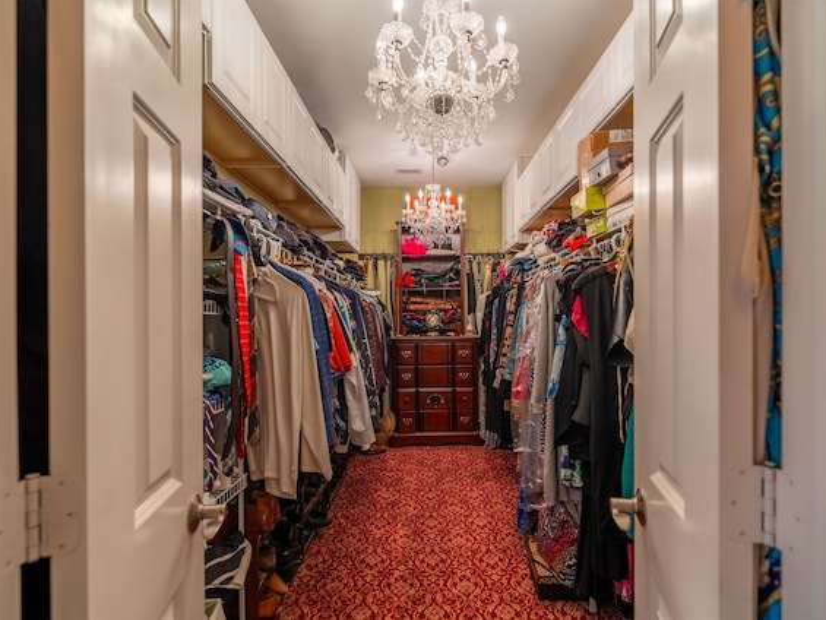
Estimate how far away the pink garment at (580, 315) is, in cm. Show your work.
Edge pixels: (578, 295), (582, 336)
Actual size ≈ 14.7 cm
Size in pixels = sqrt((582 - 578)^2 + (336 - 295)^2) = 41 px
Focal length ≈ 420 px
Depth = focal length * actual size / size in pixels = 420 * 14.7 / 41 = 150.6 cm
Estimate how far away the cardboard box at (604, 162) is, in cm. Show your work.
Edge pixels: (603, 129), (603, 184)
Actual size ≈ 25.3 cm
Size in pixels = 184 - 129 = 55 px
Depth = focal length * actual size / size in pixels = 420 * 25.3 / 55 = 193.2 cm
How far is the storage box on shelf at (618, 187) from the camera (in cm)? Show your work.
Edge pixels: (632, 163), (606, 207)
Actual size ≈ 20.2 cm
Size in pixels = sqrt((632 - 606)^2 + (207 - 163)^2) = 51 px
Depth = focal length * actual size / size in pixels = 420 * 20.2 / 51 = 166.4 cm
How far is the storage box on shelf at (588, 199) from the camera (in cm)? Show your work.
Edge pixels: (570, 206), (604, 196)
Actual size ≈ 16.4 cm
Size in pixels = sqrt((604 - 570)^2 + (206 - 196)^2) = 35 px
Depth = focal length * actual size / size in pixels = 420 * 16.4 / 35 = 196.8 cm
